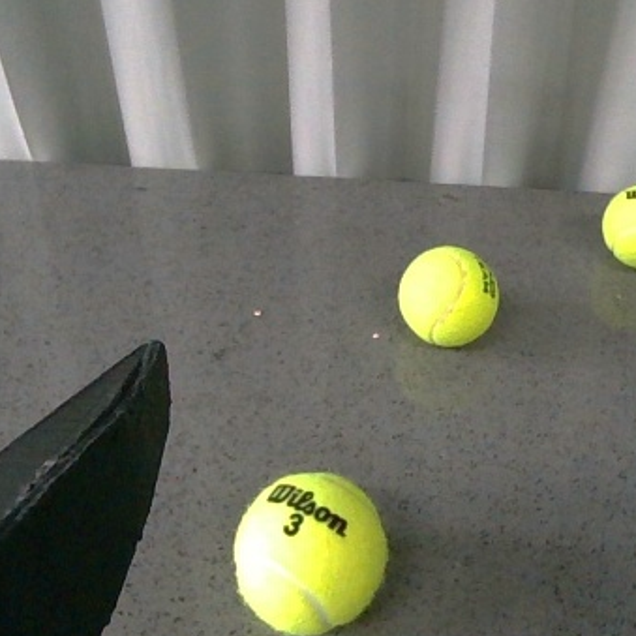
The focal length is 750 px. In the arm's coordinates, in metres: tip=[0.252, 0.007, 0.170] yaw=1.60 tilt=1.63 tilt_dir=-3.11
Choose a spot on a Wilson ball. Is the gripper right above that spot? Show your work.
Wilson ball: at (310, 554)
Going straight down, the gripper lands: below the picture
Offset right in the picture ≈ -0.041 m
Offset up in the picture ≈ 0.133 m
Picture right, in the arm's axes = (cos(yaw), sin(yaw)) = (cos(1.60), sin(1.60)) = (-0.029, 1.000)
Picture up, in the arm's axes = (-sin(yaw), cos(yaw)) = (-1.000, -0.029)
Move = offset right × picture right + offset up × picture up = -0.041 × (-0.029, 1.000) + 0.133 × (-1.000, -0.029) = (-0.132, -0.045) m
Target = tip + move = (0.252, 0.007) + (-0.132, -0.045) = (0.120, -0.038) m
Distance to move = √((-0.132)² + (-0.045)²) = 0.139 m
Lined up (within 0.02 m)? 0.139 ≥ 0.02, so no
